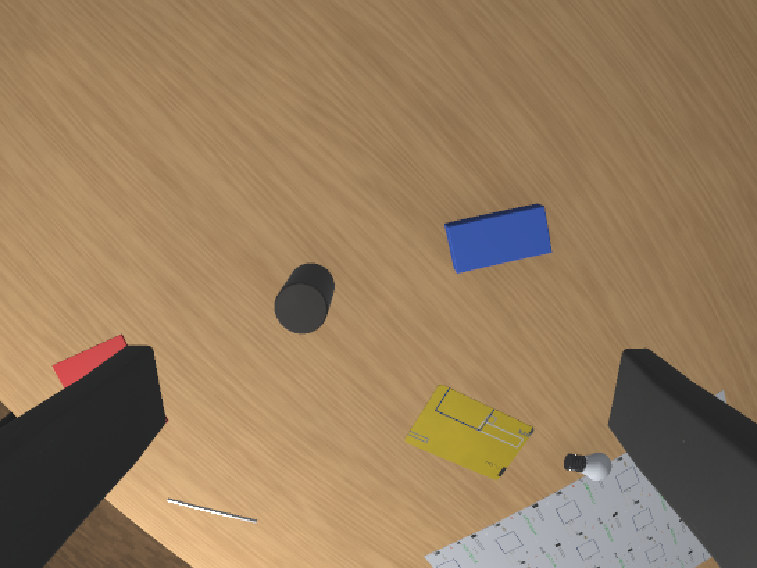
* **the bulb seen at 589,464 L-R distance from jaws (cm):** right by 16
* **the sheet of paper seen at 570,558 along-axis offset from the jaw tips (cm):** 23
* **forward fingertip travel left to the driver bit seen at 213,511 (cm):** 22
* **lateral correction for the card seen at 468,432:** right
